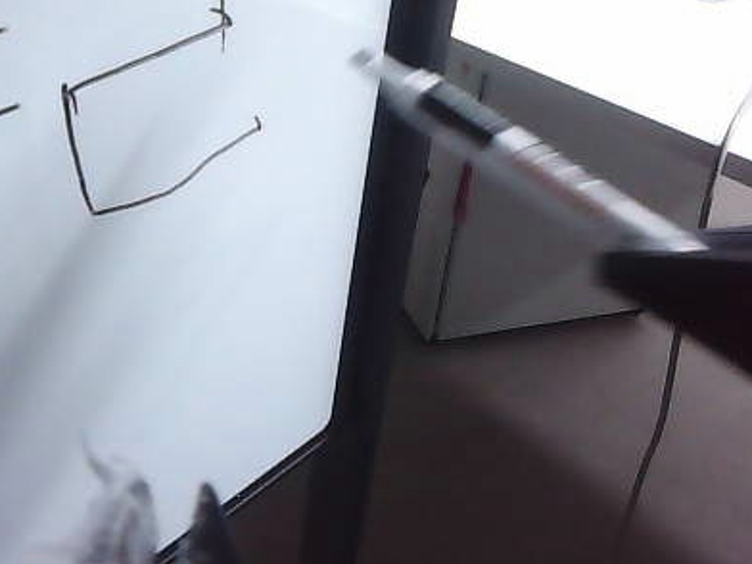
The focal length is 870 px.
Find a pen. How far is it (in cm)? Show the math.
Pixel: (438, 108)
Opposite edges: (510, 183), (538, 139)
Apparent size = sqrt((538 - 510)^2 + (183 - 139)^2) = 52 px
Real size ≈ 1.6 cm
Depth = focal length * real size / apparent size = 870 * 1.6 / 52 = 26.8 cm
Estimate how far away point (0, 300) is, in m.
0.33
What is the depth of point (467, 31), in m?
1.02
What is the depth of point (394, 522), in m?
1.32
